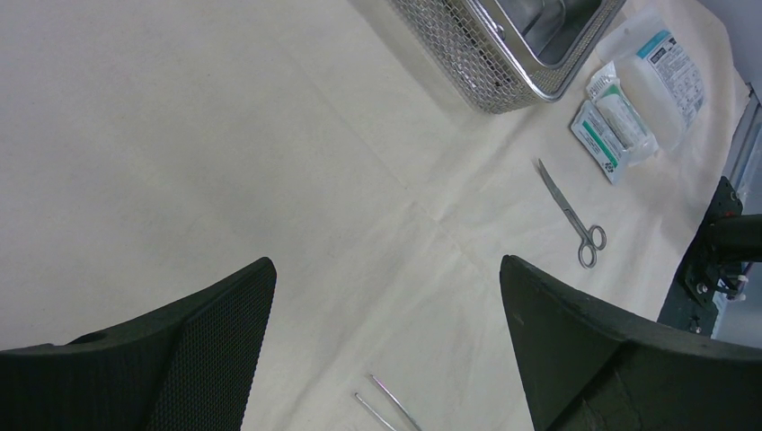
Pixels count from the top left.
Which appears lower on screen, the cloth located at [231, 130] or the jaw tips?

In the 2D image, the jaw tips appear lower than the cloth located at [231, 130].

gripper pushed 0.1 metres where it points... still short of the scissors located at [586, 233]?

yes

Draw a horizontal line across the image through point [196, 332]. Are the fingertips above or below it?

The fingertips appear above point [196, 332] in the image.

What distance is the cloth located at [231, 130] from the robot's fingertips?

Roughly 16.7 centimetres.

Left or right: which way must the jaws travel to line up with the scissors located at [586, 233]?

The answer is right.

